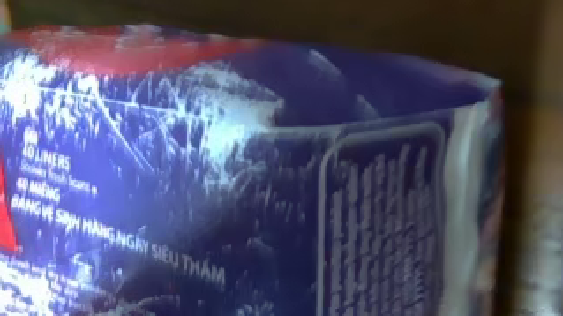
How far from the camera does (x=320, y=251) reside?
6.9 centimetres

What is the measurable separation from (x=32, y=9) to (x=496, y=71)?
0.160m

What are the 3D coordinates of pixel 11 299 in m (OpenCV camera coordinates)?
(-0.047, 0.025, 0.099)

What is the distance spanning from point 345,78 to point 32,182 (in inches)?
2.11

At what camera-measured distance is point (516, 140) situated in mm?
101

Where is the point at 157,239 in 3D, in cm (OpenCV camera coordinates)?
(-1.7, 1.1, 7.7)

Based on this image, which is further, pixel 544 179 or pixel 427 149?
pixel 544 179

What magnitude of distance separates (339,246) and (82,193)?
40 mm

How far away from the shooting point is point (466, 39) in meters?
0.104

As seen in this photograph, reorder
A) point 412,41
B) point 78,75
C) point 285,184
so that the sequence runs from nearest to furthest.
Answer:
point 285,184 → point 78,75 → point 412,41

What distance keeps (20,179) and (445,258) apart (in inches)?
2.71

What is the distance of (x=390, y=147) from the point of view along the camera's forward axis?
0.230 ft

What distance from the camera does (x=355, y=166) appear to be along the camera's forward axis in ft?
0.223

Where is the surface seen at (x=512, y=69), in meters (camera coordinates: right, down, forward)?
(0.040, -0.015, 0.099)

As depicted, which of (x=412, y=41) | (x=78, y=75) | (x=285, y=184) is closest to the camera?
(x=285, y=184)

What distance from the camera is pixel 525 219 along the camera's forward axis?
0.337 ft

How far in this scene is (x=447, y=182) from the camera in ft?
0.255

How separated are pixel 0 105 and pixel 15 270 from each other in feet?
0.094

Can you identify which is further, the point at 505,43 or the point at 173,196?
the point at 505,43

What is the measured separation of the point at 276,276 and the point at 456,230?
0.029 meters

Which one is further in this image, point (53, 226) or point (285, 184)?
point (53, 226)

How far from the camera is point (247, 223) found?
0.069 m

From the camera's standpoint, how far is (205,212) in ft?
0.237
